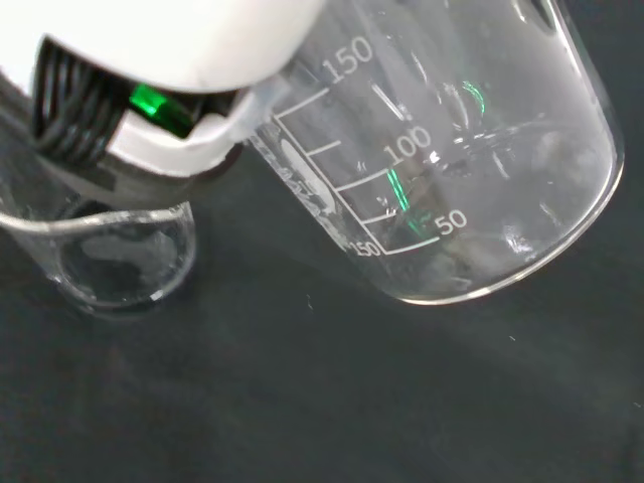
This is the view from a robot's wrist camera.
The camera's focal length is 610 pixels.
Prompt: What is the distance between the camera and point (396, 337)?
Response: That's 28.4 cm.

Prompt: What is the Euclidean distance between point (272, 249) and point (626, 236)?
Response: Roughly 18.1 cm.

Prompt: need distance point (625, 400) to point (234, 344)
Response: Straight line: 18.0 cm.

